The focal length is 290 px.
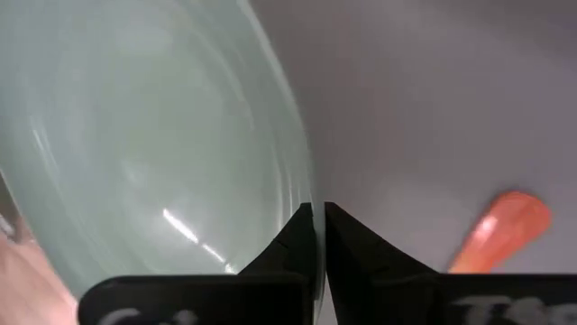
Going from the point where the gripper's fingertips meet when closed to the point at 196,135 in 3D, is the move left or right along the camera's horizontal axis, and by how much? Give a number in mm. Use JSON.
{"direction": "left", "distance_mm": 58}

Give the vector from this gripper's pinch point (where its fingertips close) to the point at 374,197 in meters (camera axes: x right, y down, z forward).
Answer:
(0.033, -0.003, 0.041)

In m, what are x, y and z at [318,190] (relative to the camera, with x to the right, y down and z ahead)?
(0.015, 0.014, 0.164)

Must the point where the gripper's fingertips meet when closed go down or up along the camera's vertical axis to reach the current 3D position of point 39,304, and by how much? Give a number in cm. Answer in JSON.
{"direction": "down", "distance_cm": 15.5}

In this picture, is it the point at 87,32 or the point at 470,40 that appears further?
the point at 87,32

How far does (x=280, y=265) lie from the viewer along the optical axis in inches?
2.44

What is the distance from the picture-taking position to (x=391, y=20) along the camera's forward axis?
0.133 metres

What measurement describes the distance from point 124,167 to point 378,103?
0.474 feet

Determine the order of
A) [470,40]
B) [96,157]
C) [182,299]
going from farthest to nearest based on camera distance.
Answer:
[96,157] > [470,40] > [182,299]

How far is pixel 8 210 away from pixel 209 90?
1.177 ft

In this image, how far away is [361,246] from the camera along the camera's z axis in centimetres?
7.1

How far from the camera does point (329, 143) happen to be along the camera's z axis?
0.514ft

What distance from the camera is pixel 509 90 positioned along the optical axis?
11.8 cm

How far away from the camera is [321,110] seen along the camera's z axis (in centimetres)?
15.5

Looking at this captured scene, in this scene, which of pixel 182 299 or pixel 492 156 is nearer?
pixel 182 299

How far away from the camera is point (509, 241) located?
12.7 centimetres

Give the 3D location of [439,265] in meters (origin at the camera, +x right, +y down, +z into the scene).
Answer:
(0.073, 0.049, 0.142)

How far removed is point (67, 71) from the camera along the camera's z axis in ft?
0.525

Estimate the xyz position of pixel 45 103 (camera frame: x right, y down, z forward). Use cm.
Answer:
(-14.2, -3.6, 16.7)

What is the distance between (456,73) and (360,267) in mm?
105

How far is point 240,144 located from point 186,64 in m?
0.046

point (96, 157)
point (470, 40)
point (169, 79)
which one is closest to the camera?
point (470, 40)

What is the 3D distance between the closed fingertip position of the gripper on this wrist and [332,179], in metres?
0.052

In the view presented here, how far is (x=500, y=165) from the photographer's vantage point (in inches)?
4.88

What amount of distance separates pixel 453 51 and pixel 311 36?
6.7 cm

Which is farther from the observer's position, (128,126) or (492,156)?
(128,126)

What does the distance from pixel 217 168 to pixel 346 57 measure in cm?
8.5
